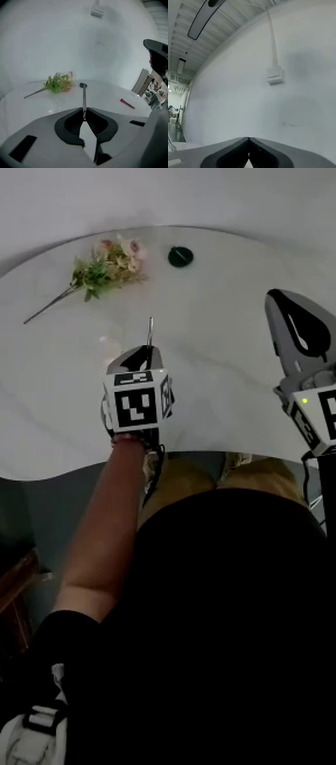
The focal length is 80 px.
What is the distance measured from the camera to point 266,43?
603 millimetres

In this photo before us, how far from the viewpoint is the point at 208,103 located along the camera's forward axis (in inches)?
35.85

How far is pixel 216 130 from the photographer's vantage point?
606 millimetres

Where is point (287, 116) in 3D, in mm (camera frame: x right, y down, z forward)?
(166, 146, 315)

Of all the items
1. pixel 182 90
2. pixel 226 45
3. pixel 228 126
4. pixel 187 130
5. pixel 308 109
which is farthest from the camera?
pixel 182 90

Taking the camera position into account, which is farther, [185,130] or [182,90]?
[182,90]

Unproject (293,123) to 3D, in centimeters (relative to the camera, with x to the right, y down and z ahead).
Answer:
(18.8, 16.9, 28.4)

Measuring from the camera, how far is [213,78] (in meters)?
1.062

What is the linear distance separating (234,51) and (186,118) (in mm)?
2485

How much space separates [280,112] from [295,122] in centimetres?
8.5

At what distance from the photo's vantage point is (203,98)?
3.597ft

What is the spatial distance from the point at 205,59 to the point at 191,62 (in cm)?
63.8

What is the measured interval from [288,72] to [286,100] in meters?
0.155

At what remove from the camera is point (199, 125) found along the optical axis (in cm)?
91.8

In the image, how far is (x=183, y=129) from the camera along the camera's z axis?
1.980 meters

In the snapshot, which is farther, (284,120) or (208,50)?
(208,50)

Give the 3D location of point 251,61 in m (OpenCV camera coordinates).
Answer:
(-0.006, -0.190, 0.635)

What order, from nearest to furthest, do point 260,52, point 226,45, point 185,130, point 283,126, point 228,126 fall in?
point 283,126, point 228,126, point 260,52, point 226,45, point 185,130

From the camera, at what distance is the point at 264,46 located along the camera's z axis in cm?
60.3

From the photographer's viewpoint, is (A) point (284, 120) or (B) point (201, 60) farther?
(B) point (201, 60)

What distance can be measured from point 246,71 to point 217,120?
21.38 inches

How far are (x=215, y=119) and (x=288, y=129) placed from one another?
0.700m

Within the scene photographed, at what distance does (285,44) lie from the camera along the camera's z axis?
0.479 meters
